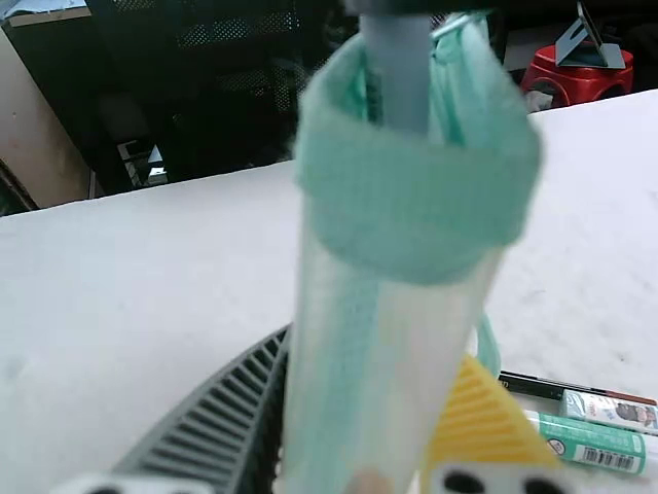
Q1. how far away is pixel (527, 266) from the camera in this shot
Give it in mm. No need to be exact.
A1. 341

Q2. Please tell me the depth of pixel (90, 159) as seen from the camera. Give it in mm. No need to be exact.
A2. 1243

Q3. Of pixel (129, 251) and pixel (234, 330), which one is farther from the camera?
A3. pixel (129, 251)

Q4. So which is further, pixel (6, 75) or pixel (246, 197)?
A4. pixel (6, 75)

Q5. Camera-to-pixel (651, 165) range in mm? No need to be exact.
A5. 432

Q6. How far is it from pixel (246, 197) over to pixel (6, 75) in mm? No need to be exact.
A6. 816

